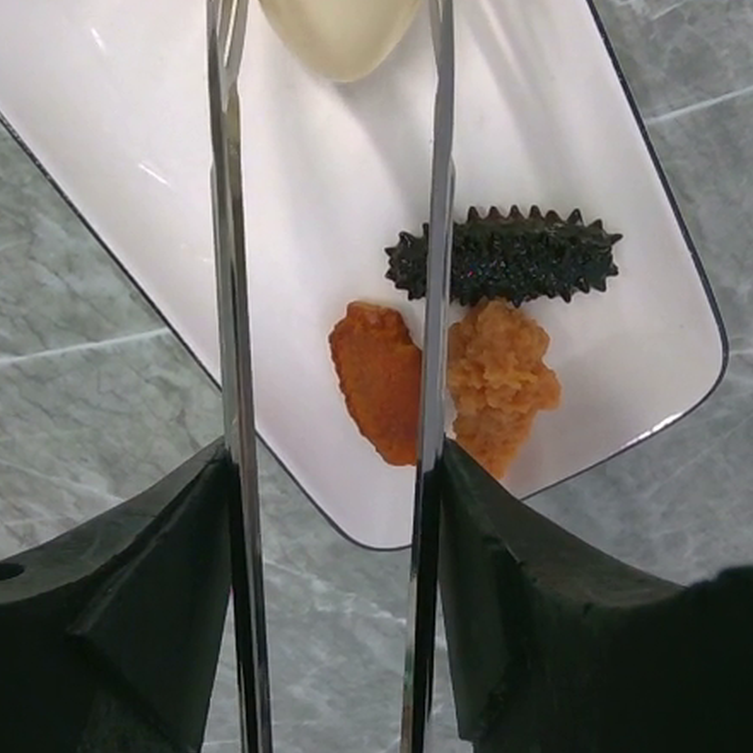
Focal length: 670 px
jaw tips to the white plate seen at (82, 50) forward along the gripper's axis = 11.5 cm
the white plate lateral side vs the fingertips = left
